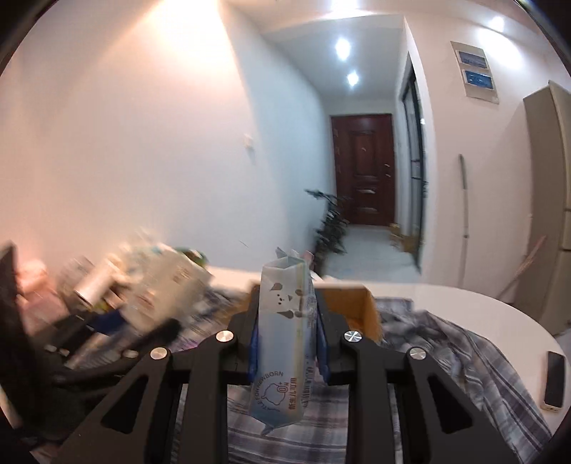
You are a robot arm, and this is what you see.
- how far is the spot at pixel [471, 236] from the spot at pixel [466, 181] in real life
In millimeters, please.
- 385 millimeters
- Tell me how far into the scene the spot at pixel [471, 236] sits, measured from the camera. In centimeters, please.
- 112.4 centimeters
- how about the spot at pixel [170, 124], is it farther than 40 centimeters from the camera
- yes
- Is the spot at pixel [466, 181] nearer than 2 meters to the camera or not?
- yes
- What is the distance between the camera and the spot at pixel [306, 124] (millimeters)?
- 2495 millimeters
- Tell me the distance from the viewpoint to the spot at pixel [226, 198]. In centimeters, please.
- 124.5 centimeters
